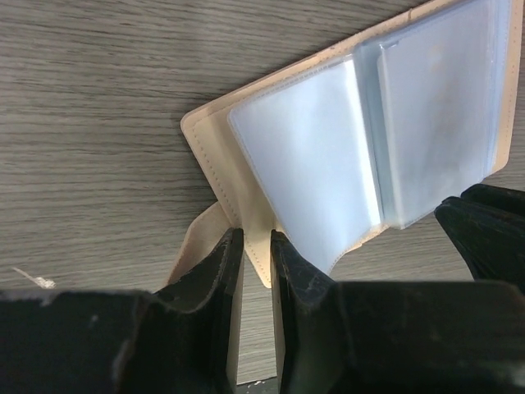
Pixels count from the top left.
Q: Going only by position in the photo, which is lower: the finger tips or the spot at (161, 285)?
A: the spot at (161, 285)
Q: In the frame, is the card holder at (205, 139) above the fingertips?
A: yes
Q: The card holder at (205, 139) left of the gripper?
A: yes
